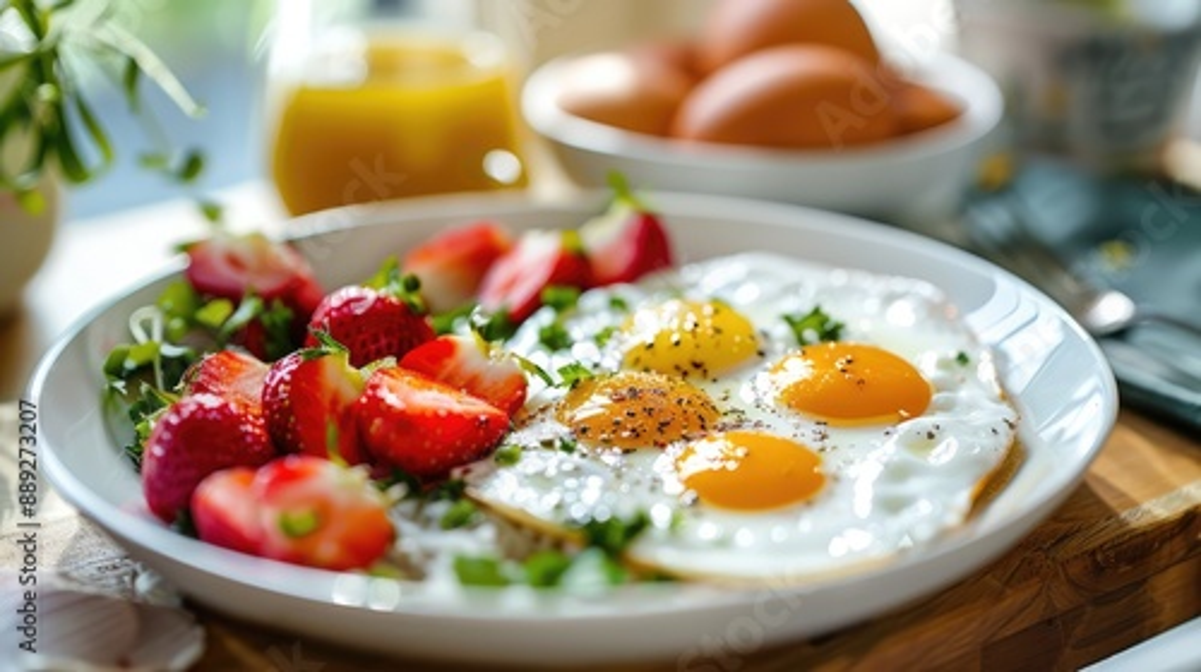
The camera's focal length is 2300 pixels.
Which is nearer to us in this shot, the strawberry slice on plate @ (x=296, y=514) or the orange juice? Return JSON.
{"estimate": "strawberry slice on plate"}
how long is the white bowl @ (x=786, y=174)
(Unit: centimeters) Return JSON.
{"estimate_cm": 12.6}
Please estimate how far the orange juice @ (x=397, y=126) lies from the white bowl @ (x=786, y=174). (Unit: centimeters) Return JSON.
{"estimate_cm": 11.0}
